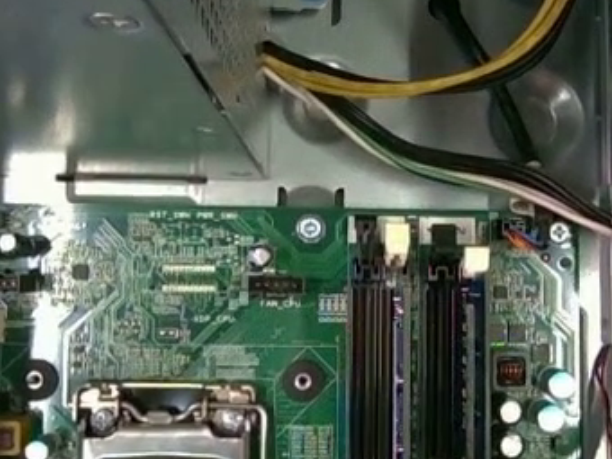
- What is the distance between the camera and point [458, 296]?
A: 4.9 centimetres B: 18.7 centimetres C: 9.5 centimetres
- B
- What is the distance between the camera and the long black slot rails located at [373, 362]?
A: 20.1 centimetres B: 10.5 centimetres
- A
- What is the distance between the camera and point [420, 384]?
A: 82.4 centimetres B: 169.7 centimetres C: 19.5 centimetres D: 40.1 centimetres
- C
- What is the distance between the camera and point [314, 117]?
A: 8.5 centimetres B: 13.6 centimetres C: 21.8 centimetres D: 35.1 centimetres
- C
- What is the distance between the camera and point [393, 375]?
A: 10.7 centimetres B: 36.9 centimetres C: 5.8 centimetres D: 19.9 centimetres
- D
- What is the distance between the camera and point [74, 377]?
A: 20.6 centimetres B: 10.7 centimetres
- A
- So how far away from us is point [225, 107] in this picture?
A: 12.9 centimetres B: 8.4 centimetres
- A
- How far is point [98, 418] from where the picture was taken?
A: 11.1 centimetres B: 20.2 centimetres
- B
